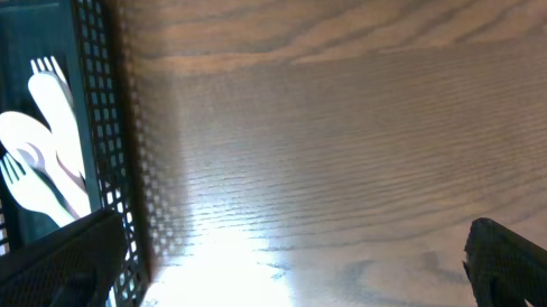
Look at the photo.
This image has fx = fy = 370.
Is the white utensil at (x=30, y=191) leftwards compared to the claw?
yes
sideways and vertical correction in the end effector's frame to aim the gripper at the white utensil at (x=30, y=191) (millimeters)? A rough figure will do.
The gripper should go 208 millimetres left and 106 millimetres down.
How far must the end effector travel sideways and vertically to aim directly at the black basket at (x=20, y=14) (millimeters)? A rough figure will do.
Slide 232 millimetres left and 18 millimetres up.
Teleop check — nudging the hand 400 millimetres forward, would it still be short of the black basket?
no
